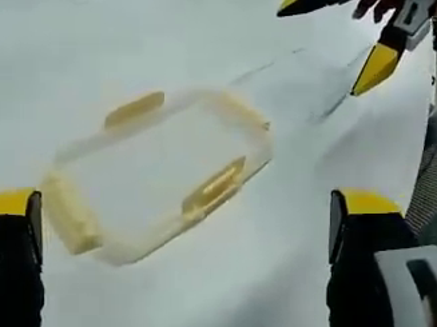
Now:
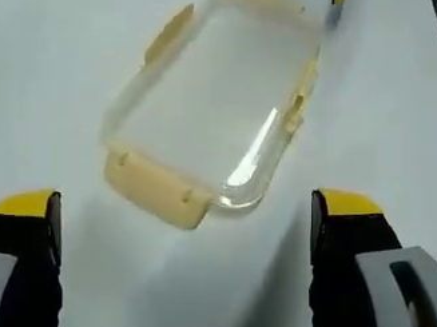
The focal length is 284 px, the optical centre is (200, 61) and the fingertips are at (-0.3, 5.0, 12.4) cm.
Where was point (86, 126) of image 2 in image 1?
[42, 153]
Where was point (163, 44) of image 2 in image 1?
[125, 117]
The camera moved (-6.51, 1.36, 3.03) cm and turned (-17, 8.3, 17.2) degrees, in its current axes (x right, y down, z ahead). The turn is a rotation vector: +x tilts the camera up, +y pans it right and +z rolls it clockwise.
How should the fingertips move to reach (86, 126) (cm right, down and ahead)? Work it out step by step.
Match in image 1: (42, 153)
Lens distortion: too large to triangulate
Estimated depth ≈ 17.8 cm
Right of the camera ≈ -7.7 cm
Down from the camera ≈ 4.3 cm
Offset = (right, down, depth) − fingertips = (-7.7, 4.3, 17.8) − (-0.3, 5.0, 12.4) = (-7.4, -0.7, 5.4) cm
Between the fingers? no
